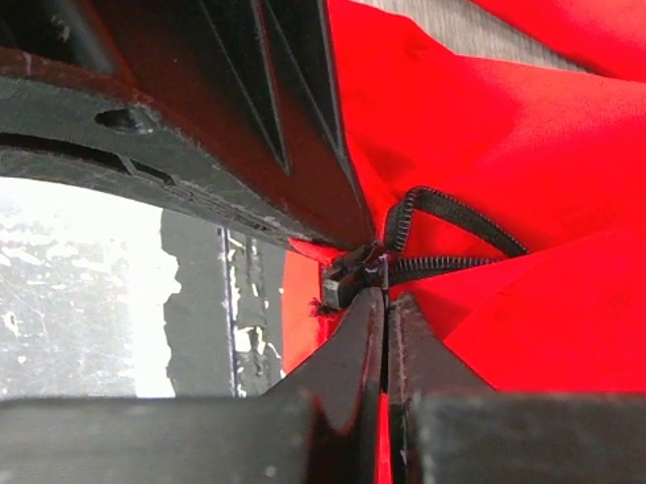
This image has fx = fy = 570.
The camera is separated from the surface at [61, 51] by 9 centimetres.
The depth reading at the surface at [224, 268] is 32 centimetres.
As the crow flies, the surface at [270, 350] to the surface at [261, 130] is 20 centimetres.
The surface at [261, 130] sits 13 centimetres from the camera.
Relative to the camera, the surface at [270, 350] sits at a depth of 31 centimetres.
